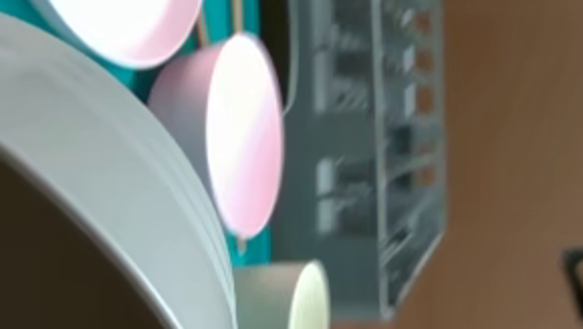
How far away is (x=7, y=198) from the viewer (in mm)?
116

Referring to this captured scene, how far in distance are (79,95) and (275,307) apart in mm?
276

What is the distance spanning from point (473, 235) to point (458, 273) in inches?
2.68

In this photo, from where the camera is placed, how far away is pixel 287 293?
0.352 m

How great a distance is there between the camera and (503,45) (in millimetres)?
1075

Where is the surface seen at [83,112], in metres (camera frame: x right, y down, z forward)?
(-0.027, -0.007, 0.084)

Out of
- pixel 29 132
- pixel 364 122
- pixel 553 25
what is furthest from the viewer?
pixel 553 25

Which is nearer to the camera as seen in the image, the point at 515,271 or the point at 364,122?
the point at 364,122

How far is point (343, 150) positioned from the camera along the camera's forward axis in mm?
522

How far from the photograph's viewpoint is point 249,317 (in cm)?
35.3

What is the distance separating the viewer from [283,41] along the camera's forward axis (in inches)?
20.80

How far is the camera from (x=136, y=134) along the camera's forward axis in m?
0.093

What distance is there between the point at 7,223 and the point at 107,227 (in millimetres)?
62

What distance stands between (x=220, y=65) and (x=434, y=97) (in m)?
0.622

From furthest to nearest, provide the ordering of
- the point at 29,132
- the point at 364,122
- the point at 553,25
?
1. the point at 553,25
2. the point at 364,122
3. the point at 29,132

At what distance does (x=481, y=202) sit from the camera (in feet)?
3.580

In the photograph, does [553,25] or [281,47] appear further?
[553,25]

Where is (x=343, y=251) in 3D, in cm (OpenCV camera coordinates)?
(4.0, 6.9, 52.5)

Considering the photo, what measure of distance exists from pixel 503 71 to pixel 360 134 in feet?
2.090

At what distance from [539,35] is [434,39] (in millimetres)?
235

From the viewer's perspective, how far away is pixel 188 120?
13.40 inches

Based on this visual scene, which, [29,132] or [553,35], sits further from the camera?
[553,35]

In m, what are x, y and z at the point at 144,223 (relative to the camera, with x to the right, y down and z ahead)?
(-0.017, 0.007, 0.076)
